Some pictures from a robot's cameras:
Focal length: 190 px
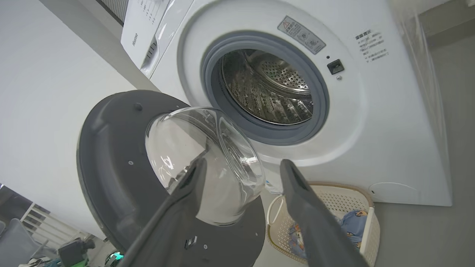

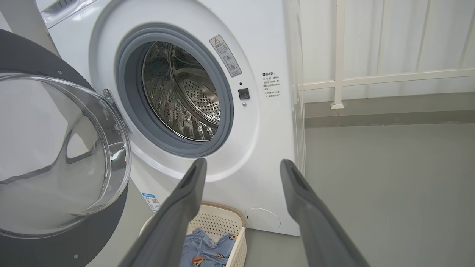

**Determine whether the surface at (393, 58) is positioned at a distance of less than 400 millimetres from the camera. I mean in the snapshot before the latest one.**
Yes

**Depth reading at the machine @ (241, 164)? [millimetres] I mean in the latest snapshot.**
Approx. 460 millimetres

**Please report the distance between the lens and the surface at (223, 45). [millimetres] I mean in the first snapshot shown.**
Approx. 384 millimetres

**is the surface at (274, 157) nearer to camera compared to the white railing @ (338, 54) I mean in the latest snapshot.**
Yes

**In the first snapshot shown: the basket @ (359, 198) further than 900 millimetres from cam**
No

